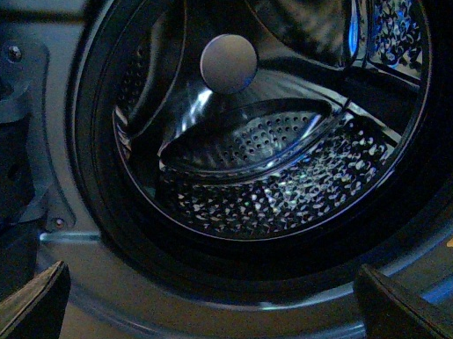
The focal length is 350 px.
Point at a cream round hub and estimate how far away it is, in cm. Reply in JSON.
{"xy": [229, 63], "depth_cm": 66.0}
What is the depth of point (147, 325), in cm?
39.4
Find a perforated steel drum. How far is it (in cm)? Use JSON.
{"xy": [273, 160], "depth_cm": 74.6}
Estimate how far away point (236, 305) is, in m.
0.390
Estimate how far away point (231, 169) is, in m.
0.747
